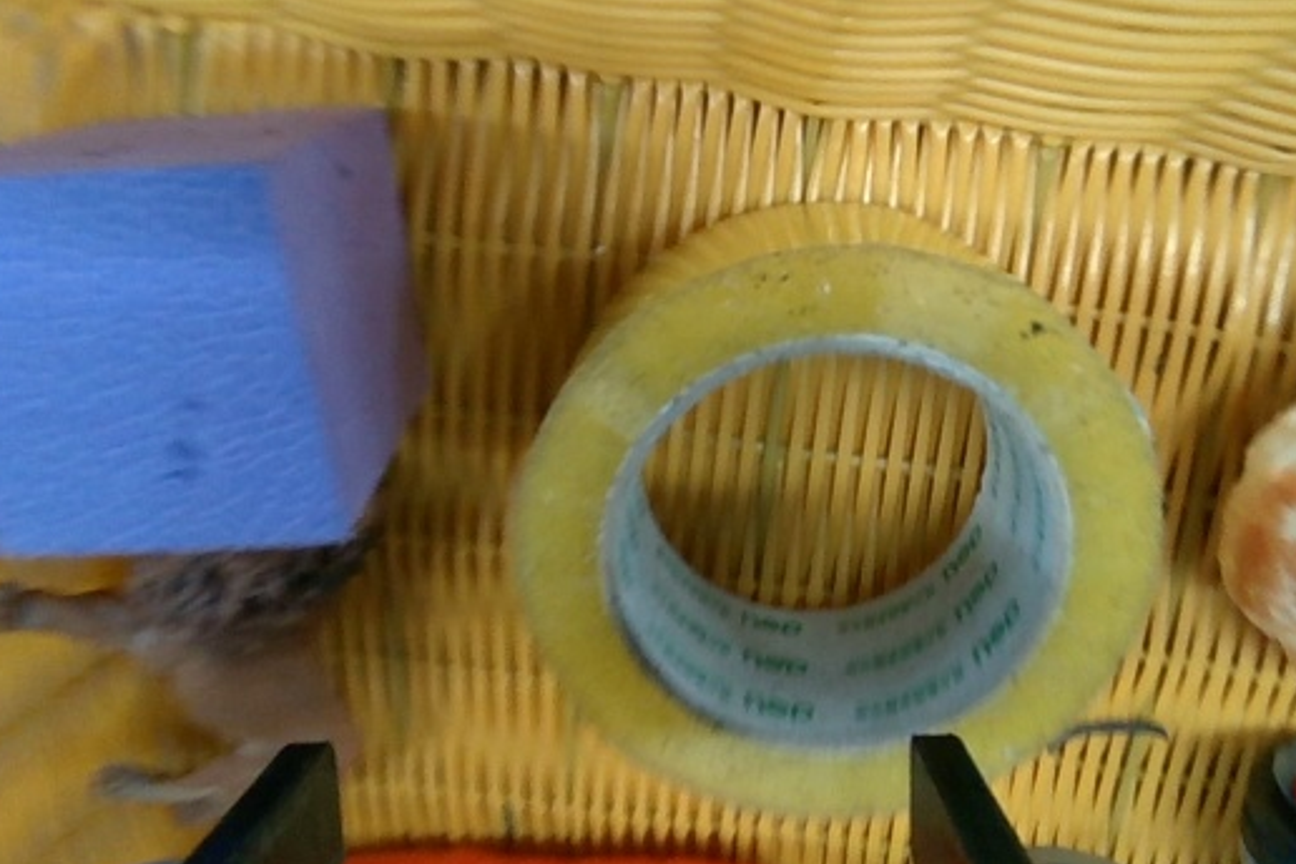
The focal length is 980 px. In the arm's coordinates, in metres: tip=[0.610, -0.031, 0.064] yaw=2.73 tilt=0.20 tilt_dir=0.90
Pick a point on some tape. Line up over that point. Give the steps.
Tape: pixel (767, 707)
Spot straight below the gripper: (636, 701)
Offset right in the picture ≈ 0.025 m
Offset up in the picture ≈ -0.007 m
Picture right, in the arm's axes = (cos(yaw), sin(yaw)) = (cos(2.73), sin(2.73)) = (-0.916, 0.400)
Picture up, in the arm's axes = (-sin(yaw), cos(yaw)) = (-0.400, -0.916)
Move = offset right × picture right + offset up × picture up = 0.025 × (-0.916, 0.400) + (-0.007) × (-0.400, -0.916) = (-0.020, 0.016) m
Target = tip + move = (0.610, -0.031) + (-0.020, 0.016) = (0.590, -0.015) m
Length of the move = √((-0.020)² + 0.016²) = 0.026 m
Lined up before moving (within 0.02 m)? 0.026 ≥ 0.02, so no
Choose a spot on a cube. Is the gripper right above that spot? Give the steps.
Cube: pixel (159, 317)
Spot straight below the gripper: (636, 701)
Offset right in the picture ≈ -0.066 m
Offset up in the picture ≈ 0.076 m
Picture right, in the arm's axes = (cos(yaw), sin(yaw)) = (cos(2.73), sin(2.73)) = (-0.916, 0.400)
Picture up, in the arm's axes = (-sin(yaw), cos(yaw)) = (-0.400, -0.916)
Move = offset right × picture right + offset up × picture up = -0.066 × (-0.916, 0.400) + 0.076 × (-0.400, -0.916) = (0.030, -0.096) m
Target = tip + move = (0.610, -0.031) + (0.030, -0.096) = (0.640, -0.127) m
Length of the move = √(0.030² + (-0.096)²) = 0.101 m
Lined up (within 0.02 m)? 0.101 ≥ 0.02, so no
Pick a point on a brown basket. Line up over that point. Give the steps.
Brown basket: pixel (1179, 74)
Spot straight below the gripper: (636, 701)
Offset right in the picture ≈ 0.089 m
Offset up in the picture ≈ 0.110 m
Picture right, in the arm's axes = (cos(yaw), sin(yaw)) = (cos(2.73), sin(2.73)) = (-0.916, 0.400)
Picture up, in the arm's axes = (-sin(yaw), cos(yaw)) = (-0.400, -0.916)
Move = offset right × picture right + offset up × picture up = 0.089 × (-0.916, 0.400) + 0.110 × (-0.400, -0.916) = (-0.126, -0.065) m
Target = tip + move = (0.610, -0.031) + (-0.126, -0.065) = (0.484, -0.096) m
Length of the move = √((-0.126)² + (-0.065)²) = 0.142 m
Lined up before moving (within 0.02 m)? 0.142 ≥ 0.02, so no
